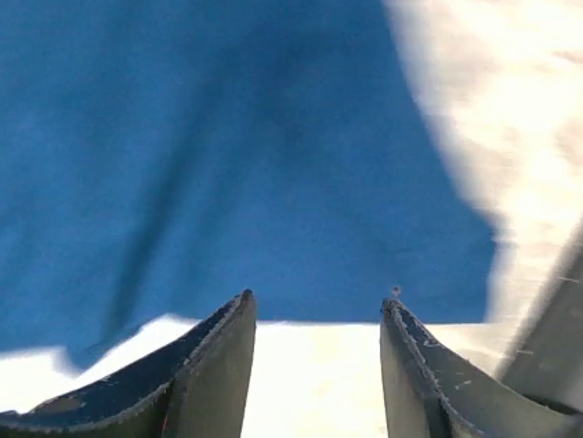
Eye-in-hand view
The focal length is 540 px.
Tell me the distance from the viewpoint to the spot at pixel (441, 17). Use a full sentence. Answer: From the lens, the spot at pixel (441, 17) is about 21.7 centimetres away.
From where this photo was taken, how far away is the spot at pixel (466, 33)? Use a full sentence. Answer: The spot at pixel (466, 33) sits 22.0 centimetres from the camera.
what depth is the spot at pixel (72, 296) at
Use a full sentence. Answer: In this image, the depth of the spot at pixel (72, 296) is roughly 25.6 centimetres.
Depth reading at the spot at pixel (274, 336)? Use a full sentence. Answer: From the viewpoint of this photo, the spot at pixel (274, 336) is 27.2 centimetres away.
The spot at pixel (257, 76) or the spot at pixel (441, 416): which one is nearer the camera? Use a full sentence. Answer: Of the two, the spot at pixel (257, 76) and the spot at pixel (441, 416), the one nearest the camera is the spot at pixel (441, 416).
